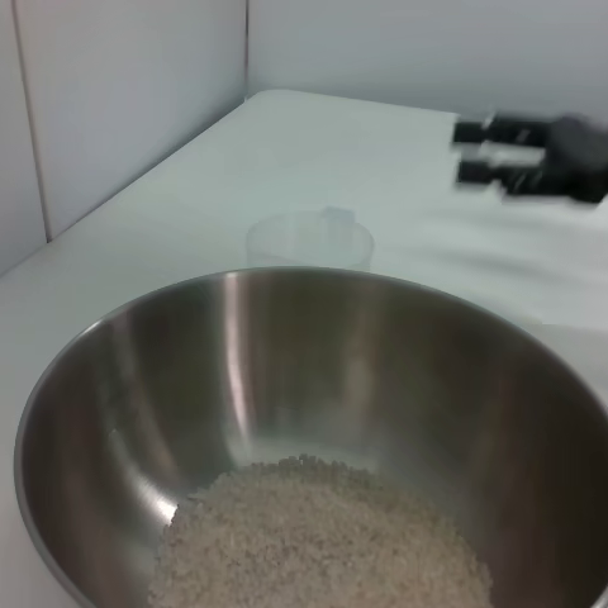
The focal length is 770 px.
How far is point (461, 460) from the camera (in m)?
0.35
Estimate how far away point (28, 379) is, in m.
0.45
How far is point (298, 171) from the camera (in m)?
0.68
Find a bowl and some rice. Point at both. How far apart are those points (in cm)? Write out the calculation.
Bowl: pixel (215, 374), depth ≈ 38.0 cm
Rice: pixel (300, 532), depth ≈ 35.1 cm
Difference in the image plane ≈ 7.9 cm
Depth difference = 38.0 − 35.1 = 2.9 cm
Distance = √(difference in the image plane² + depth difference²) = √(7.9² + 2.9²) = 8.4 cm
